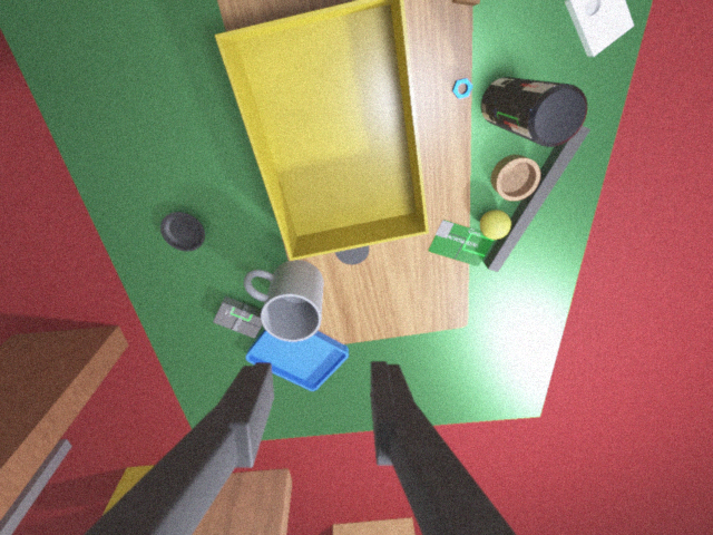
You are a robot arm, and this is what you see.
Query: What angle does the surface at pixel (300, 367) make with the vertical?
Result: 90 degrees.
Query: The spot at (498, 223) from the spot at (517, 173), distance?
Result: 7.2 cm.
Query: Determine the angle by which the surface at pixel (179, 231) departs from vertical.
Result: 90 degrees.
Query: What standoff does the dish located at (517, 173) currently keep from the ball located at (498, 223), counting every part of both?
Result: 1.7 cm.
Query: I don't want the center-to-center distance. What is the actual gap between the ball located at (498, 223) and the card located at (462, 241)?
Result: 0.8 cm.
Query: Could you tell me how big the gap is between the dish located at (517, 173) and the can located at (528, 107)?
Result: 4.1 cm.
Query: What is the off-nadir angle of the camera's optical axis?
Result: 30 degrees.
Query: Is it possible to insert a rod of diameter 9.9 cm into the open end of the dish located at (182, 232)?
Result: No.
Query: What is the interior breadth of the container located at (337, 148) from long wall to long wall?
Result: 17.0 cm.
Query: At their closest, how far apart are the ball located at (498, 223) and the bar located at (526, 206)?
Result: 0.8 cm.
